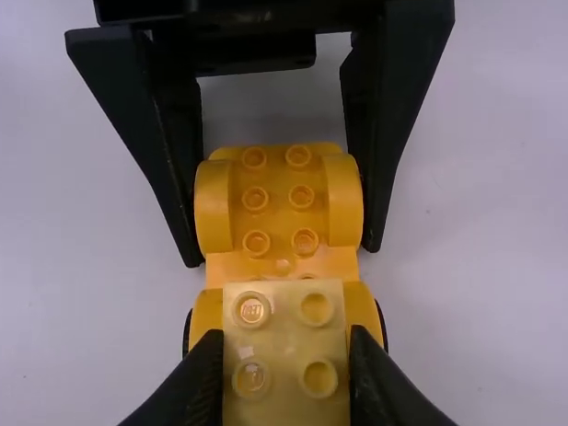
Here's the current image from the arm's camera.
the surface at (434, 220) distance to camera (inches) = 5.8
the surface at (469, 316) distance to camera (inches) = 5.3
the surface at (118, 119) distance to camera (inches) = 4.0
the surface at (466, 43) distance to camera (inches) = 7.1
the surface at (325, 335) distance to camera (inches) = 3.5
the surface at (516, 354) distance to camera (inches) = 5.1
